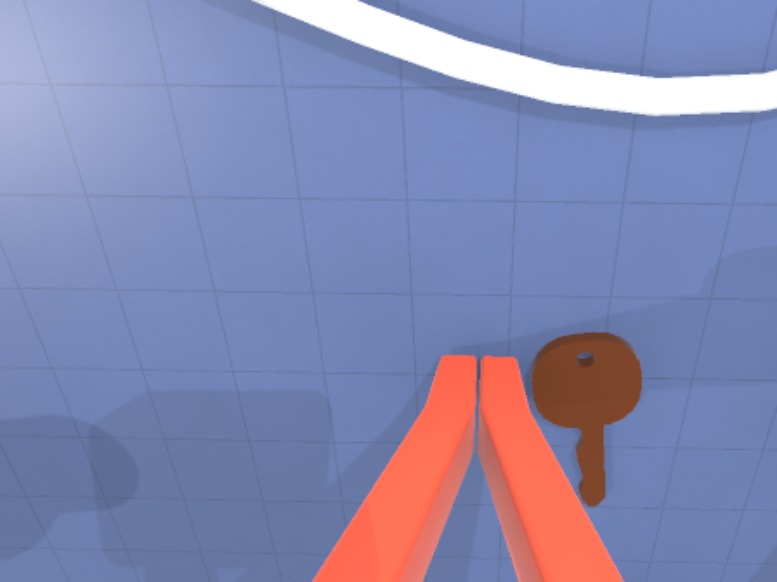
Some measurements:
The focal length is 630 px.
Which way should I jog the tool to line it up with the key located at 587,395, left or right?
Right
